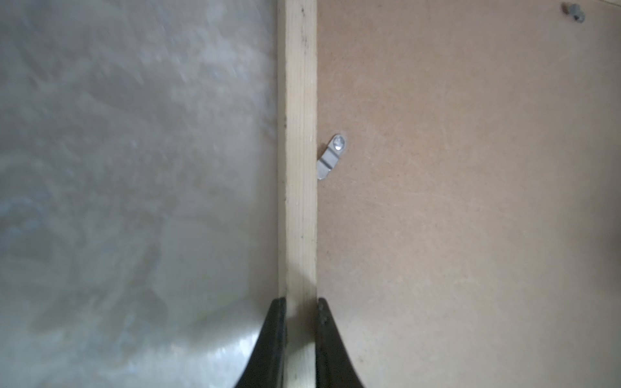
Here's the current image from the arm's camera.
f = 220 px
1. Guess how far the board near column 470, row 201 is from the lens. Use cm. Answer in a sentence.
Along the camera's viewing axis, the board near column 470, row 201 is 12.8 centimeters out.
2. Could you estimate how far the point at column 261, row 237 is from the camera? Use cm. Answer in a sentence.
From the lens, the point at column 261, row 237 is about 10.8 centimeters away.
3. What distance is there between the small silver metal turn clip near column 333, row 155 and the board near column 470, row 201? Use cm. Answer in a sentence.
The distance from the small silver metal turn clip near column 333, row 155 to the board near column 470, row 201 is 9.1 centimeters.
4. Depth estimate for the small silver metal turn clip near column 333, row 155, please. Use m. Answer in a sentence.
Along the camera's viewing axis, the small silver metal turn clip near column 333, row 155 is 0.106 meters out.
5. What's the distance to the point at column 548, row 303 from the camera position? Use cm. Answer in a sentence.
The point at column 548, row 303 sits 14.9 centimeters from the camera.
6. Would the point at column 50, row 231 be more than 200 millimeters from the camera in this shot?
no
